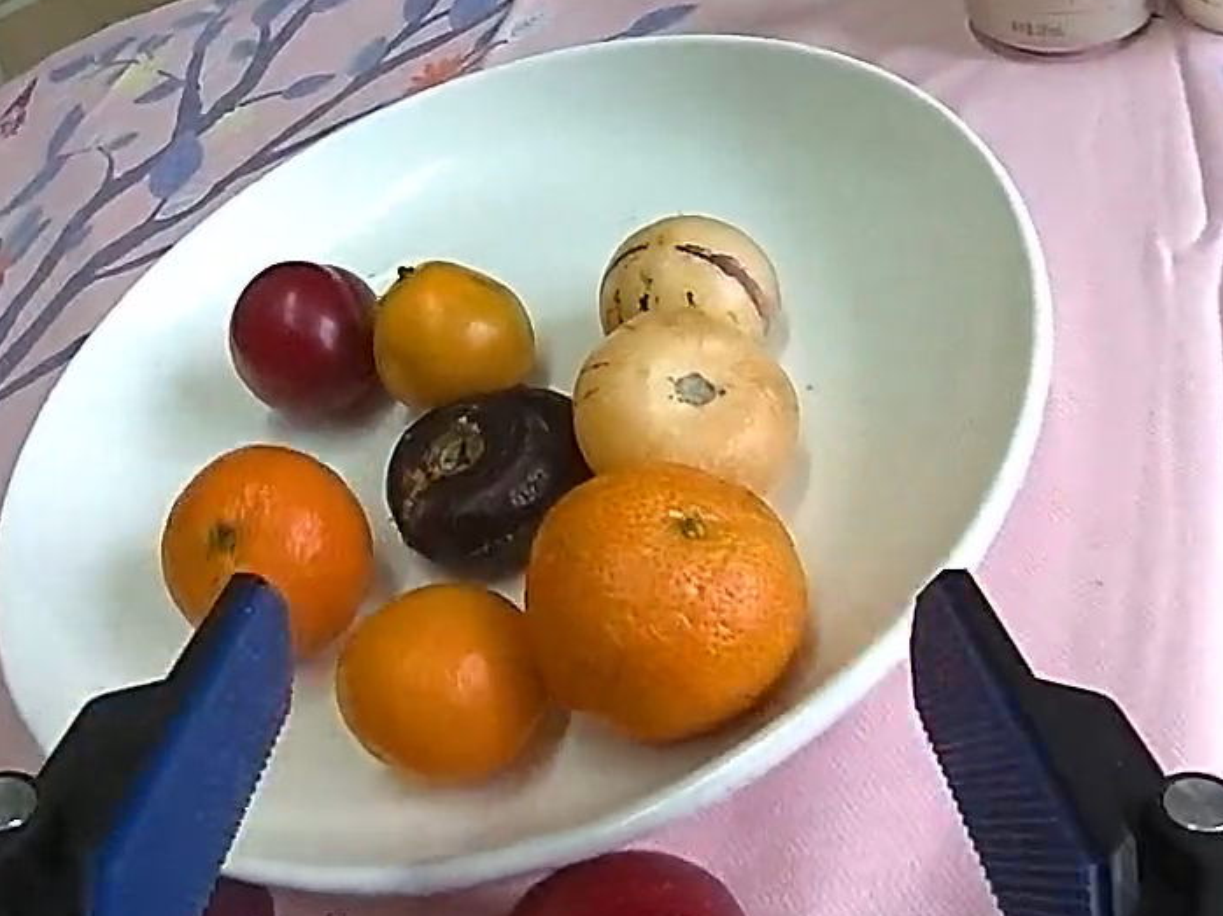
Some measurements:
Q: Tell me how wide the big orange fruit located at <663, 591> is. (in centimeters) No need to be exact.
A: About 4 cm across.
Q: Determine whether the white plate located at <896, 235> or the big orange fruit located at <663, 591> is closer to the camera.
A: Looks like the big orange fruit.
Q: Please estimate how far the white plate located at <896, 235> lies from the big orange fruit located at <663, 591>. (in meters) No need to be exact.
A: roughly 0.12 m
